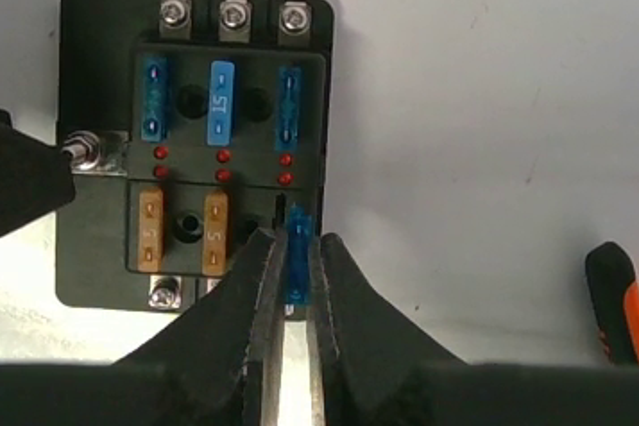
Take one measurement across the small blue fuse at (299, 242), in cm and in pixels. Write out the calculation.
True span: about 2.1 cm
Edges: (298, 305), (300, 206)
Span in pixels = sqrt((300 - 298)^2 + (305 - 206)^2) = 99 px
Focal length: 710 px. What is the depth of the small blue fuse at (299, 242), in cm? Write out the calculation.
Distance = focal length * true span / span in pixels = 710 * 2.1 / 99 = 15.1 cm
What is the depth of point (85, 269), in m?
0.188
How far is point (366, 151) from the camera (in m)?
0.188
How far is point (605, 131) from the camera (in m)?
0.187
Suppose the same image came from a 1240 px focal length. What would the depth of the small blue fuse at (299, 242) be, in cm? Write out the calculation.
Distance = focal length * true span / span in pixels = 1240 * 2.1 / 99 = 26.3 cm
